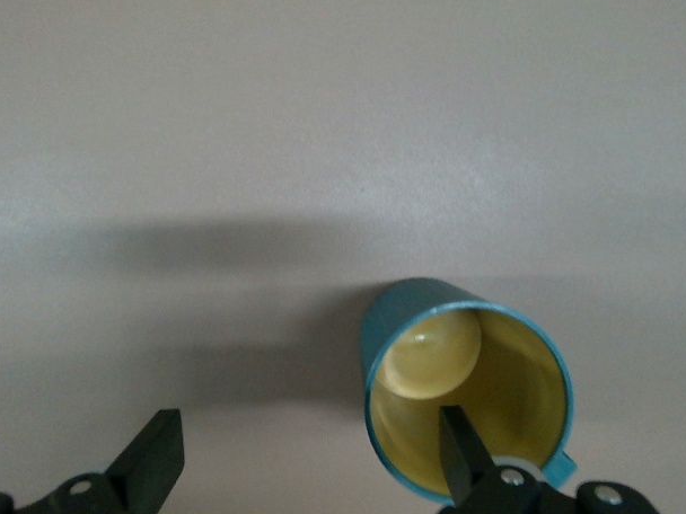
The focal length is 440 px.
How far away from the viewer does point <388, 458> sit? 175 mm
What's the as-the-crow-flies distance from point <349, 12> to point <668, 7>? 183 mm
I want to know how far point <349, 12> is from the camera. 245 mm
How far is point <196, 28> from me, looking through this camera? 245 mm
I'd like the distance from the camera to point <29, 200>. 252 mm
